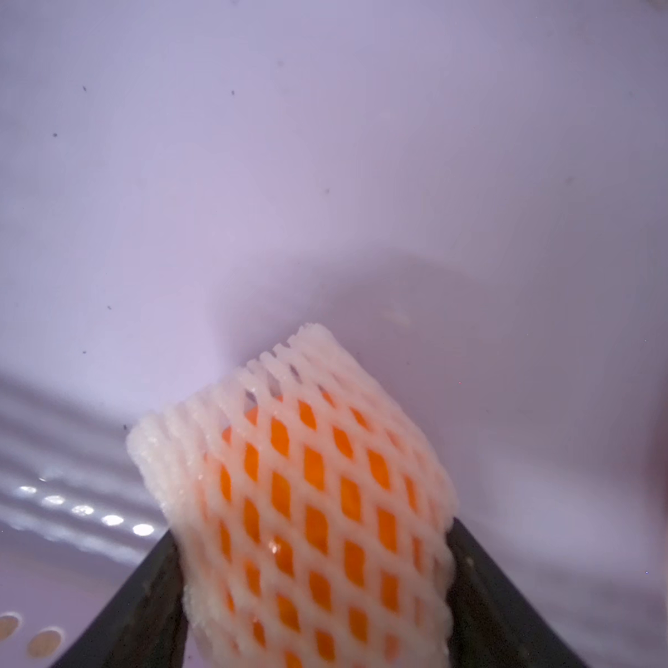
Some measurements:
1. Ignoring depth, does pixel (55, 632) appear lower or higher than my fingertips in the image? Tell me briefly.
Pixel (55, 632) is lower in the image.
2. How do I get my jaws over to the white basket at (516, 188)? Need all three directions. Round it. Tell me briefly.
About 6 centimetres right, 7 centimetres up and 5 centimetres forward.
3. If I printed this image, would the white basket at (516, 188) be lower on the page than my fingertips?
No.
